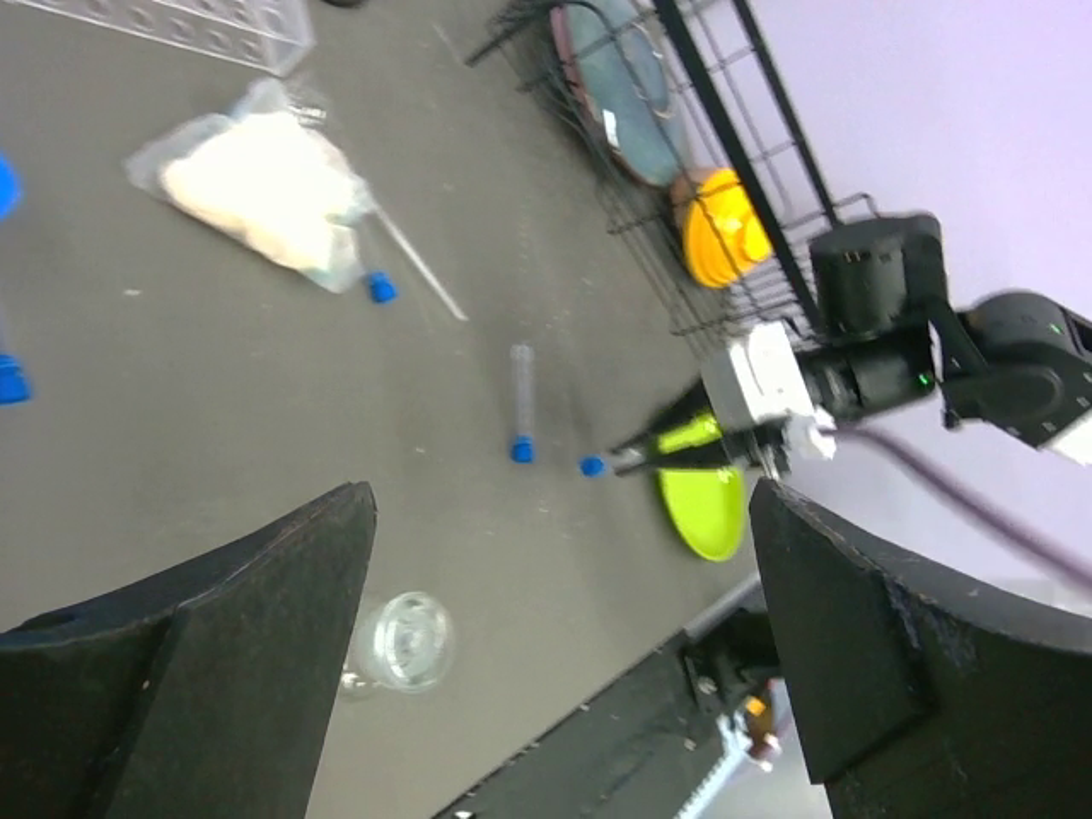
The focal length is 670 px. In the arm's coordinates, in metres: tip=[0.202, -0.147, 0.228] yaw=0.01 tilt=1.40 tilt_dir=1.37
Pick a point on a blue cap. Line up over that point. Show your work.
Blue cap: pixel (524, 444)
Where the gripper would land: (170, 596)
Offset right in the image ≈ 0.199 m
Offset up in the image ≈ 0.126 m
Image right, in the arm's axes = (cos(yaw), sin(yaw)) = (cos(0.01), sin(0.01)) = (1.000, 0.010)
Image up, in the arm's axes = (-sin(yaw), cos(yaw)) = (-0.010, 1.000)
Move = offset right × image right + offset up × image up = 0.199 × (1.000, 0.010) + 0.126 × (-0.010, 1.000) = (0.198, 0.128) m
Target = tip + move = (0.202, -0.147) + (0.198, 0.128) = (0.400, -0.019) m
Length of the move = √(0.198² + 0.128²) = 0.236 m
Lined up before moving (within 0.02 m)? 0.236 ≥ 0.02, so no
